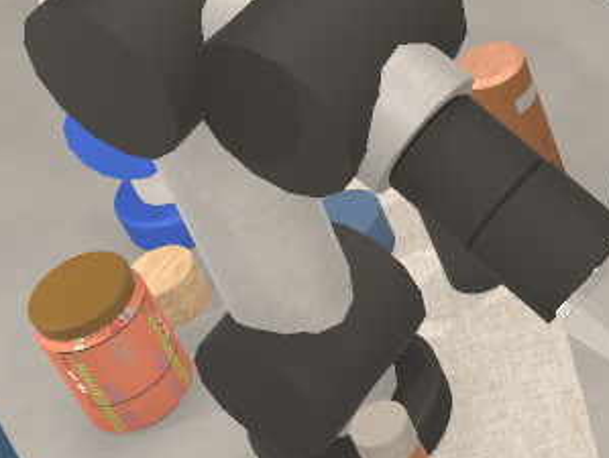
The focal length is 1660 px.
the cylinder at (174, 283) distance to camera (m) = 1.29
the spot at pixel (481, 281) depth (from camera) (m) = 1.20
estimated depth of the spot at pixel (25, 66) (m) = 1.73
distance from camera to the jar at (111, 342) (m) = 1.18
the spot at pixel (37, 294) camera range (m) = 1.21
